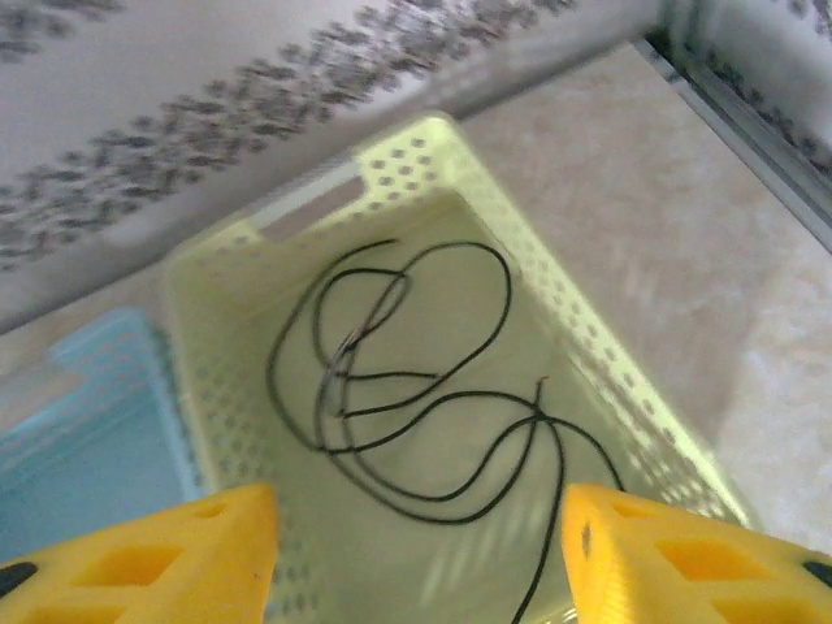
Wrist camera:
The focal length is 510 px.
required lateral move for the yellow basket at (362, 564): Left.
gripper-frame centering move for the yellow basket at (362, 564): 3.2cm left / 18.6cm down.
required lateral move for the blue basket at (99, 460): Left.
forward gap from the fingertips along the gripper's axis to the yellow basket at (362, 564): 13.6cm.
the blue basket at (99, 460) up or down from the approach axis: Down.
